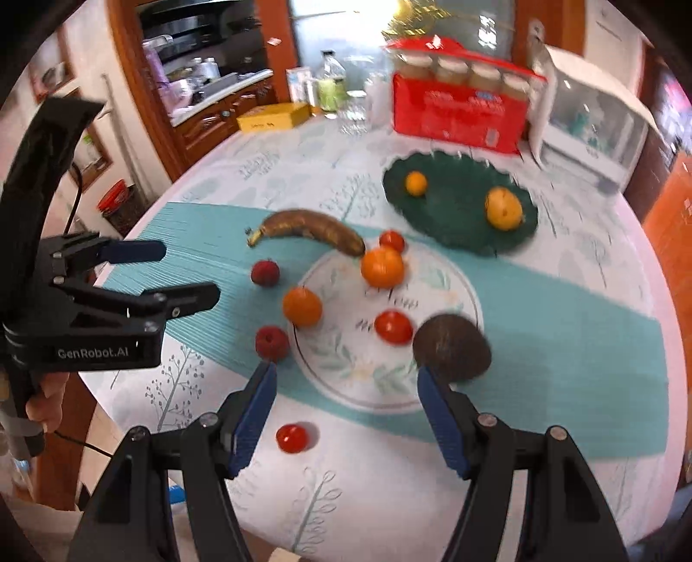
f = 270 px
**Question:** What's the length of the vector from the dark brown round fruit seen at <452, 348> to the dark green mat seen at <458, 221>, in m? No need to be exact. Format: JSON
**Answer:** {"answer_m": 0.21}

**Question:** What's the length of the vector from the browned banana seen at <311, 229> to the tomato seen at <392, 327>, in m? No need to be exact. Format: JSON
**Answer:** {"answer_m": 0.16}

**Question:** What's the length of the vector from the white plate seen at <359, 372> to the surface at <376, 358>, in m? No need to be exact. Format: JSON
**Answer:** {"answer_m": 0.02}

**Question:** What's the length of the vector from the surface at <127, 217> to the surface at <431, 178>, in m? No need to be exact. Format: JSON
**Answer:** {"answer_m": 1.49}

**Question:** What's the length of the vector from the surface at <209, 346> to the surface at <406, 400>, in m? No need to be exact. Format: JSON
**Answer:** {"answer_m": 0.21}

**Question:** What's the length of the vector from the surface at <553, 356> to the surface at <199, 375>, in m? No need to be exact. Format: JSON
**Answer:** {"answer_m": 0.39}

